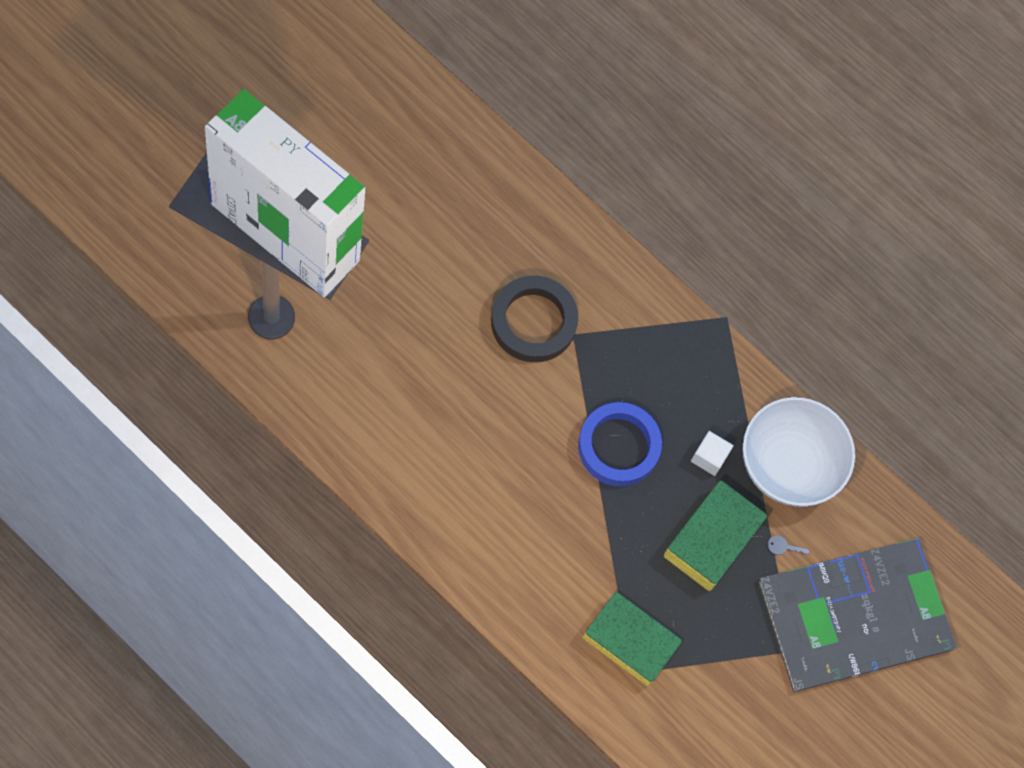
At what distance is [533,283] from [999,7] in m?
1.58

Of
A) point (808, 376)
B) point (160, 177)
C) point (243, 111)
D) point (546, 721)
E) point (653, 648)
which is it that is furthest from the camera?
point (808, 376)

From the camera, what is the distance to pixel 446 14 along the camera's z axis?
3.87 m

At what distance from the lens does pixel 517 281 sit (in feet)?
9.16

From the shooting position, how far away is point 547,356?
2.77 meters

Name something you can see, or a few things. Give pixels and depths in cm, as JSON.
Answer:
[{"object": "sponge", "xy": [632, 639], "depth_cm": 264.1}, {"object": "box", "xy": [284, 192], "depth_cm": 227.6}]

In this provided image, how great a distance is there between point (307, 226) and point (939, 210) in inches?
71.47

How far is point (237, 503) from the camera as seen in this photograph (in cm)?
353.1

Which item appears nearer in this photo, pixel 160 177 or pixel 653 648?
pixel 653 648

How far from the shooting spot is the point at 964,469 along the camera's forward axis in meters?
3.67

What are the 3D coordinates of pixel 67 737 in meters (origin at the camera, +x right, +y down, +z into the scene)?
(-0.696, 0.553, 3.380)

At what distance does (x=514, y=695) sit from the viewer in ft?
11.38

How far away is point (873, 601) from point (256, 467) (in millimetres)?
1226

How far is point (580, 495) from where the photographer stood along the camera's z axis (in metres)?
2.73

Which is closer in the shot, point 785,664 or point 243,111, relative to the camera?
point 243,111

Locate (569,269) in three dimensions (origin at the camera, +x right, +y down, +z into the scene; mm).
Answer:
(75, -150, 2830)

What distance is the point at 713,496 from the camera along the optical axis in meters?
2.70

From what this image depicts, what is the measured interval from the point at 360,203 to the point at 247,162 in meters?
0.13
